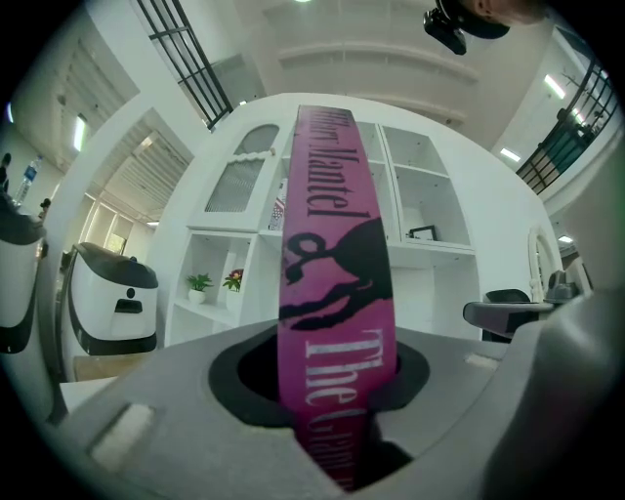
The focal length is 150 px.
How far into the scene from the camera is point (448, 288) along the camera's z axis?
1.542ft

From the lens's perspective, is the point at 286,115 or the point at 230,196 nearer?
the point at 230,196

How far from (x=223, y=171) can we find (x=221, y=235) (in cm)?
29.1

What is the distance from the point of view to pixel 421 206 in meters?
0.630

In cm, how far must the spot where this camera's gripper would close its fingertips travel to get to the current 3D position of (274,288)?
48.4

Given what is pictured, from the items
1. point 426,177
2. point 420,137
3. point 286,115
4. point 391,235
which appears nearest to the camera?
point 391,235

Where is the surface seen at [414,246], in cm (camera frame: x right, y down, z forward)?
(27.7, -0.1, 36.4)

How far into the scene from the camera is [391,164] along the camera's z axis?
462 mm

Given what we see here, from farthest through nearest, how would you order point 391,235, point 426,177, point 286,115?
point 286,115 > point 426,177 > point 391,235

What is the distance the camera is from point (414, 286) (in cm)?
55.7

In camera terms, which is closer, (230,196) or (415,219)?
(230,196)

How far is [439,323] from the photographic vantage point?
0.468 meters

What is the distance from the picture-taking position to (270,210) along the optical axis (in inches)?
18.44

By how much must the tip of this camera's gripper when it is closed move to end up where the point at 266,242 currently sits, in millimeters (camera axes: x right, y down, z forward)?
(-162, -67, 347)

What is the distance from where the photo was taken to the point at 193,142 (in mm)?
1175

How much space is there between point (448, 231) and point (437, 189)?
193mm

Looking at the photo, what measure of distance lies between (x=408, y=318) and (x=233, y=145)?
1.080 m

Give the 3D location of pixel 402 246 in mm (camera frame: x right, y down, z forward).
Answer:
(240, -1, 367)

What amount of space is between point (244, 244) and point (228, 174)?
29.9 cm

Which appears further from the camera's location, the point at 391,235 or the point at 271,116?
the point at 271,116

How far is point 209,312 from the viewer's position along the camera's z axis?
0.347 m

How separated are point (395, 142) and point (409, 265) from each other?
0.618 meters

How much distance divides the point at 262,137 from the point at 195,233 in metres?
0.508

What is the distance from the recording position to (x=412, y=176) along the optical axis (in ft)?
1.584

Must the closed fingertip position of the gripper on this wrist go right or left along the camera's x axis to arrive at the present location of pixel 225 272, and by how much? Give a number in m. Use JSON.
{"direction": "left", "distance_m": 0.410}

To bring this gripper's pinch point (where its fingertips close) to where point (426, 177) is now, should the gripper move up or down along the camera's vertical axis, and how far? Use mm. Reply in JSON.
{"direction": "up", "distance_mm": 328}

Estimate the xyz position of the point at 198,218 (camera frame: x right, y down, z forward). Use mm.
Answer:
(-402, -100, 431)
